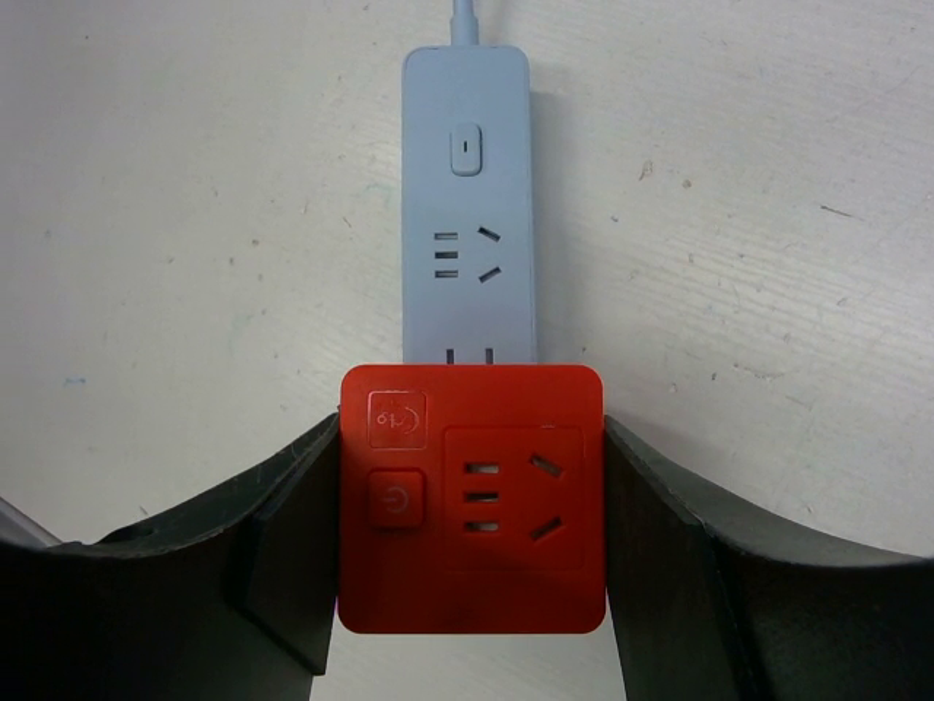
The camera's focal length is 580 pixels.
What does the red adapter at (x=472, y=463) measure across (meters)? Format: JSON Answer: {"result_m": 0.058}
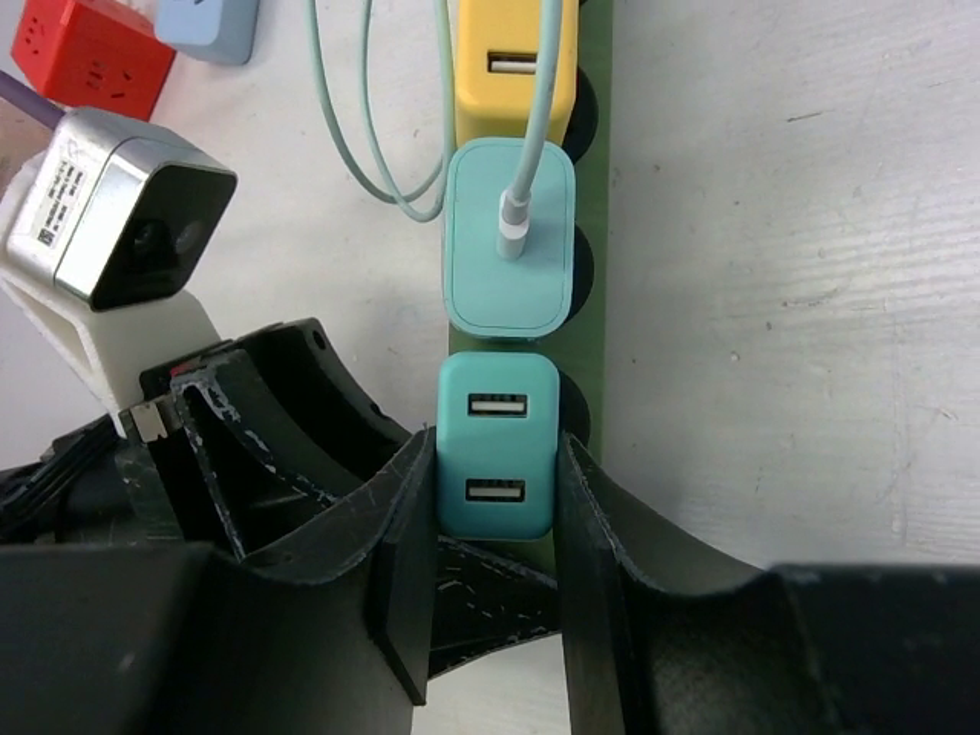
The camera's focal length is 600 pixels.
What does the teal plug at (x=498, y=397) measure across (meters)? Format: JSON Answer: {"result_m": 0.025}
